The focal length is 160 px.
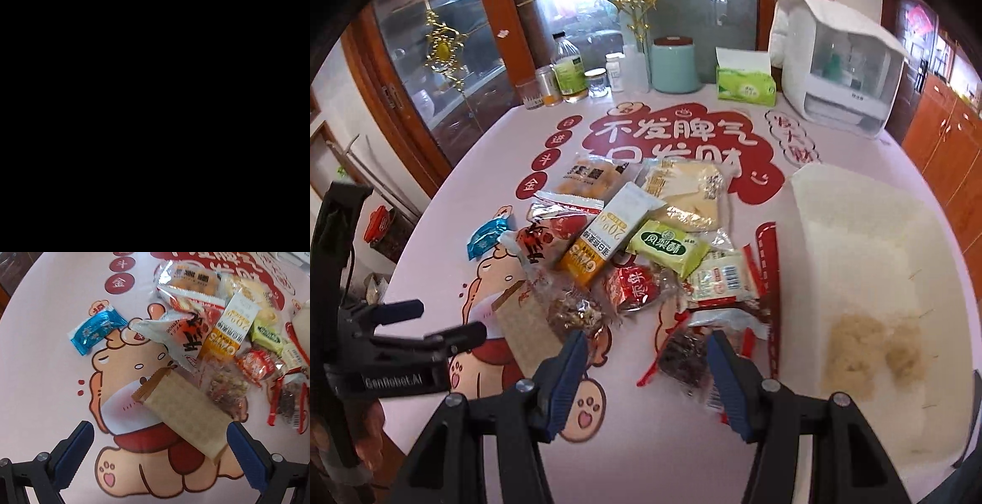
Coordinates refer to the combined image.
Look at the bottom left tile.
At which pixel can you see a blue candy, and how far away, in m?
(96,328), 0.196 m

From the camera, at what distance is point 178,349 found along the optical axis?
17.6 centimetres

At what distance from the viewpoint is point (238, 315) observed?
0.19 meters

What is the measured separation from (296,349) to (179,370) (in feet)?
0.69

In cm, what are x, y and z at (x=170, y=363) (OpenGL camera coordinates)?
(2.0, 1.8, -20.8)

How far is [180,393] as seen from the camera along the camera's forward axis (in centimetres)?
18.2

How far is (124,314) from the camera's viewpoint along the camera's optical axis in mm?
230

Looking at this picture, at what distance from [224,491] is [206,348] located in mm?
189

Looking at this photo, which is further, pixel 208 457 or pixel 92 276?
pixel 92 276

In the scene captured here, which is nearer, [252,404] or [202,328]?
[202,328]

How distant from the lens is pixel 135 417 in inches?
7.37

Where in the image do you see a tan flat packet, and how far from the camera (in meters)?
(183, 409), 0.177 meters

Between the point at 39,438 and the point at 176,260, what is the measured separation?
1.327ft

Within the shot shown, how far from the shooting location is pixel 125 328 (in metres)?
0.22

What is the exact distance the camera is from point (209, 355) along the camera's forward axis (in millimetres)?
190

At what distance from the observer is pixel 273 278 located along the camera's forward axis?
0.29 meters

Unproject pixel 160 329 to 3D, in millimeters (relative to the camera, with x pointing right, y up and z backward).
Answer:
(6, 52, -169)

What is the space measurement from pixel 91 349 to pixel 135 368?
0.07m

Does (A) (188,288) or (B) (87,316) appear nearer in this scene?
(A) (188,288)
